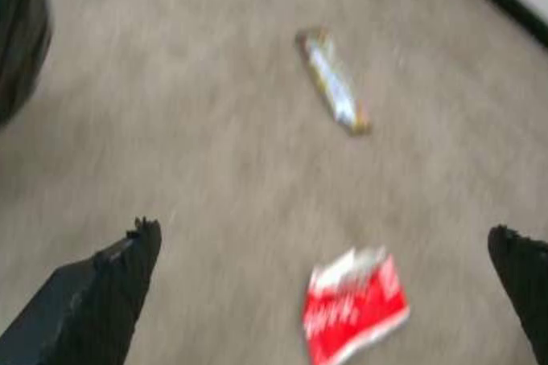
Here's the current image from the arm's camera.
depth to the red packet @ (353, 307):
52 centimetres
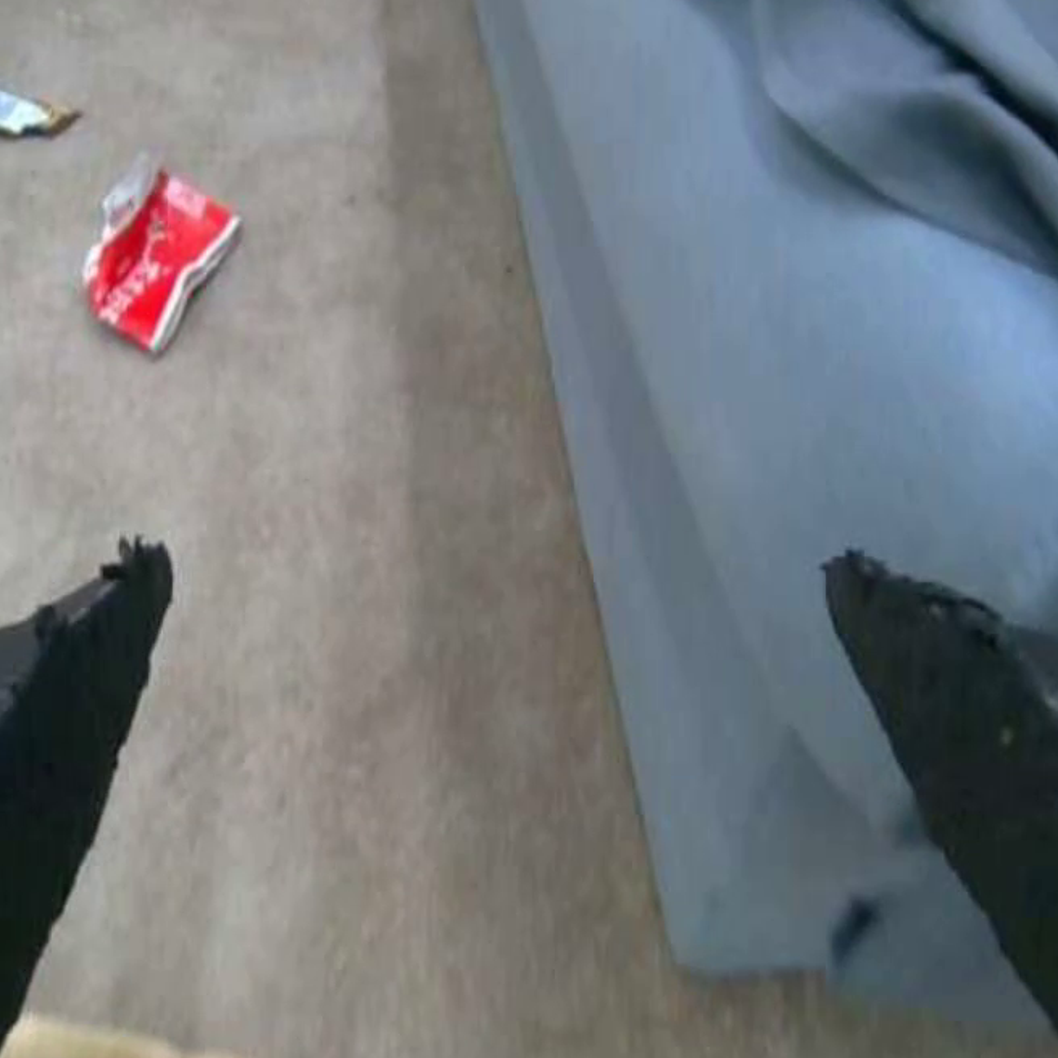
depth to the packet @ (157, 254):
69 centimetres
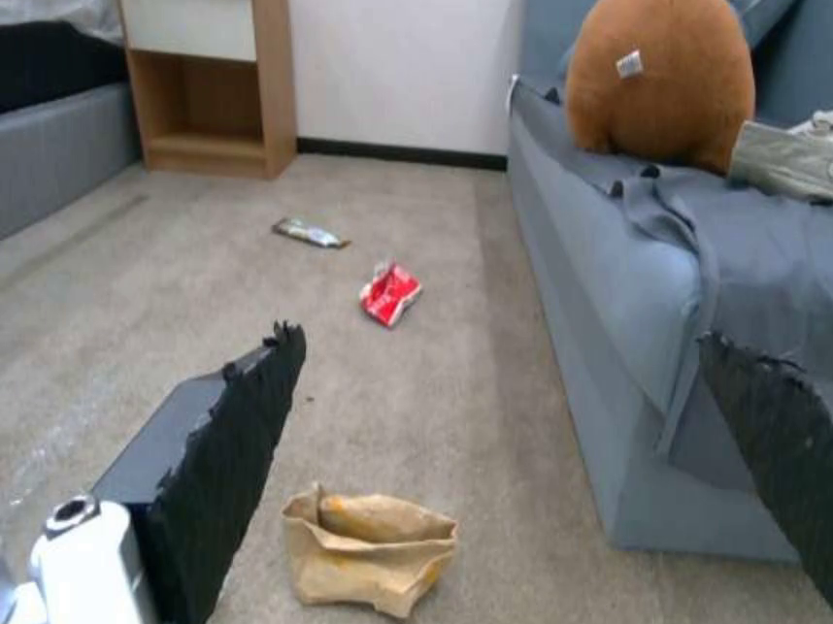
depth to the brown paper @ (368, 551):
52 centimetres
